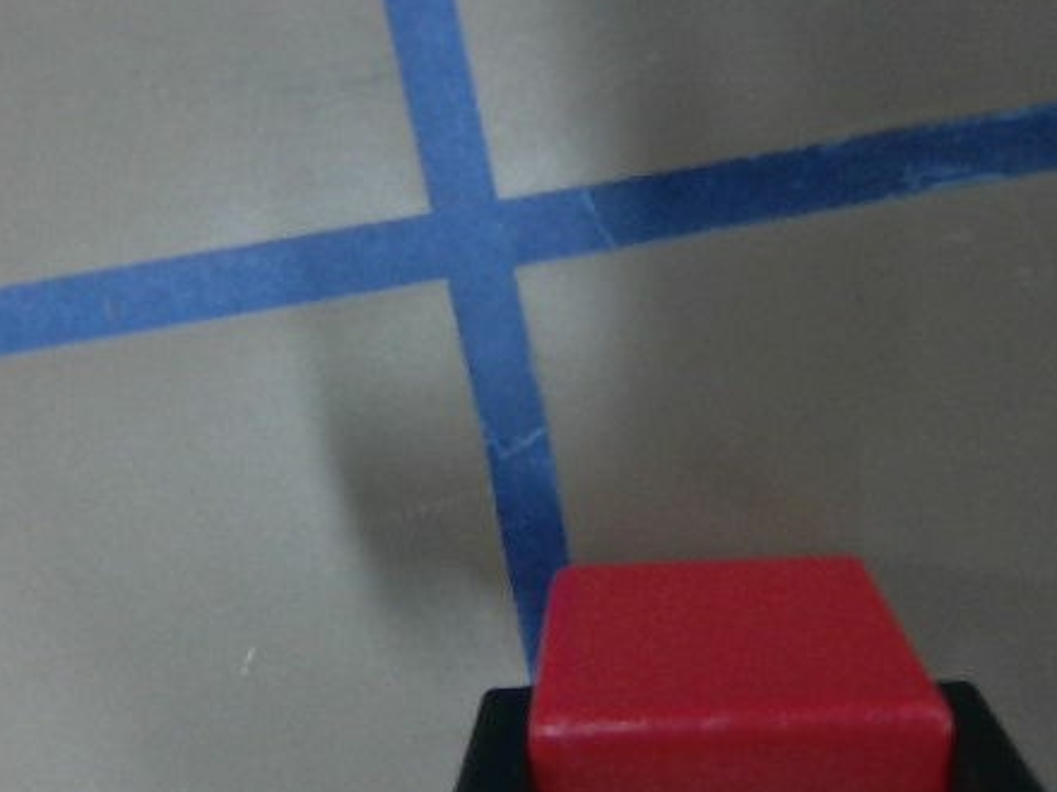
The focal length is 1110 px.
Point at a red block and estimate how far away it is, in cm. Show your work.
Position in the image: (742, 730)
Edges: (530, 737), (949, 737)
Size in the image = 949 - 530 = 419 px
Physical size ≈ 4.8 cm
Depth = focal length * physical size / size in the image = 1110 * 4.8 / 419 = 12.7 cm
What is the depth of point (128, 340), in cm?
17.4
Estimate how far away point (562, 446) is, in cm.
18.0
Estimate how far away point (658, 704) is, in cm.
13.1
